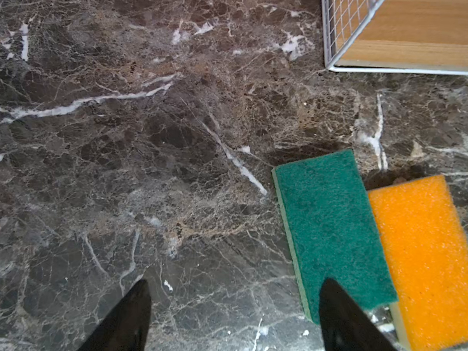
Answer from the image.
**If the arm slides the table orange sponge seen at column 430, row 265 to the left in the image, does that move it away from or toward the table green sponge seen at column 332, row 229?**
toward

**If a rail moved the gripper sideways until it reached the table green sponge seen at column 332, row 229, would it carry the gripper left or right in the camera image?**
right

**If one sentence says the table orange sponge seen at column 430, row 265 is not left of centre and another says the table orange sponge seen at column 430, row 265 is not right of centre, which sentence is wrong, the second or the first?**
the second

